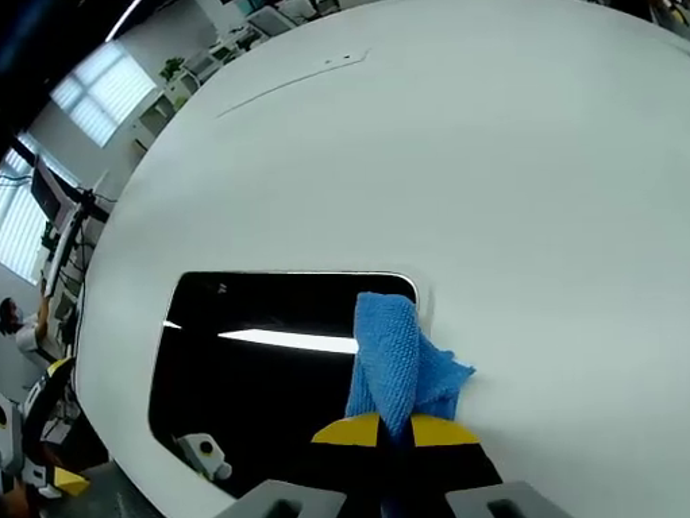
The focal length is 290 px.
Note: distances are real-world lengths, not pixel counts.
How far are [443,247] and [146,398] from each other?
0.939 ft

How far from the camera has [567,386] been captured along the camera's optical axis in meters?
0.093

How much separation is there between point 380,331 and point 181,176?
0.409 m

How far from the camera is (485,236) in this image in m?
0.145

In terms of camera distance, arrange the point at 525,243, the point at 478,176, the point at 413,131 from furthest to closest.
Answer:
the point at 413,131, the point at 478,176, the point at 525,243

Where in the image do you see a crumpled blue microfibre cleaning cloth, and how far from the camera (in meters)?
(399, 358), 0.098 meters

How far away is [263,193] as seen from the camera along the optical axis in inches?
9.64

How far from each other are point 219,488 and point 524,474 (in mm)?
185

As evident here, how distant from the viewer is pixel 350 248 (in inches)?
6.93

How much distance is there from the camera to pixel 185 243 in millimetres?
270

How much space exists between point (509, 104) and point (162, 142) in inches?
29.57

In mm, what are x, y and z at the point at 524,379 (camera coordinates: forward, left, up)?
(104, -83, -55)

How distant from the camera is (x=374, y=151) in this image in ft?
0.701

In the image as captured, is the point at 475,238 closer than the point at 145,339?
Yes

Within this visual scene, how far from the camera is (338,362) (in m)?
0.139

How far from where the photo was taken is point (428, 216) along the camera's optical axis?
0.166 meters

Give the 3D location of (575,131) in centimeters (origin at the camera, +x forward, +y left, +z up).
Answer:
(15.3, -17.7, 10.9)

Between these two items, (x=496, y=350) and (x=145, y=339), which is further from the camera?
(x=145, y=339)
